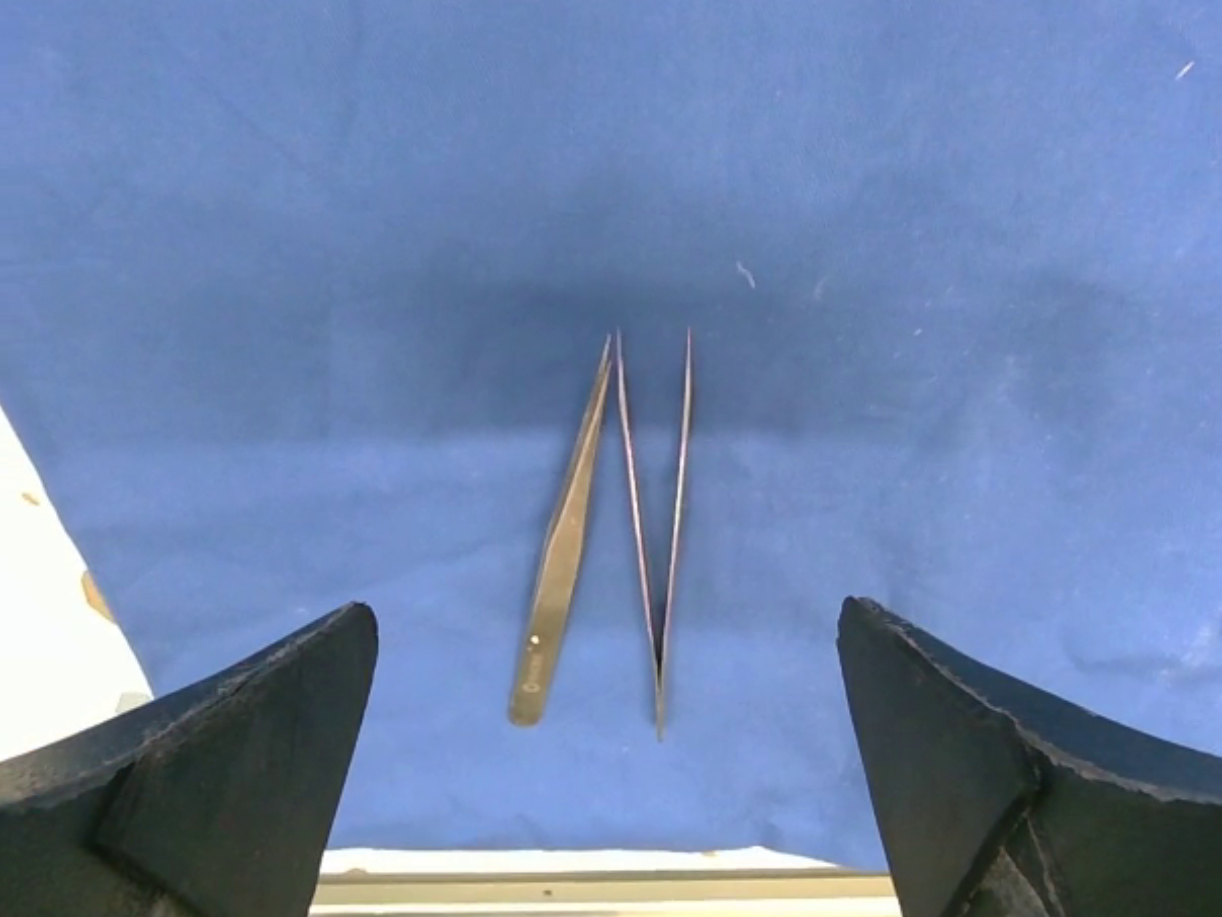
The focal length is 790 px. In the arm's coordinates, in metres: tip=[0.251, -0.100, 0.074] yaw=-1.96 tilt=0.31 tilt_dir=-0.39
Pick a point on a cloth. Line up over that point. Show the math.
Cloth: pixel (330, 235)
Where the gripper would land: (617, 461)
Error right in the picture ≈ -0.061 m
Error up in the picture ≈ 0.055 m
Picture right, in the arm's axes = (cos(yaw), sin(yaw)) = (cos(-1.96), sin(-1.96)) = (-0.379, -0.925)
Picture up, in the arm's axes = (-sin(yaw), cos(yaw)) = (0.925, -0.379)
Move = error right * picture right + error up * picture up = -0.061 * (-0.379, -0.925) + 0.055 * (0.925, -0.379) = (0.074, 0.036) m
New position = tip + move = (0.251, -0.100) + (0.074, 0.036) = (0.325, -0.064) m
Length of the move = sqrt(0.074^2 + 0.036^2) = 0.082 m
Lined up to begin with (within 0.02 m)? 0.082 >= 0.02, so no
